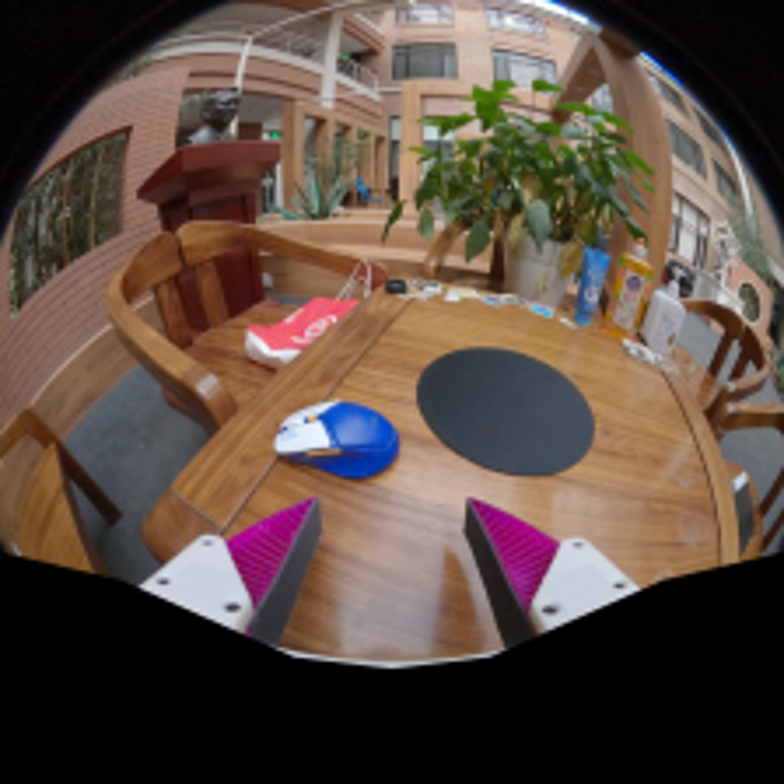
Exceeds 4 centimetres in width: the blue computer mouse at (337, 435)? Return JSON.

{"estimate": true}

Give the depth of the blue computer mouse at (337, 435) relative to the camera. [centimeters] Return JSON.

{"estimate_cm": 24.0}

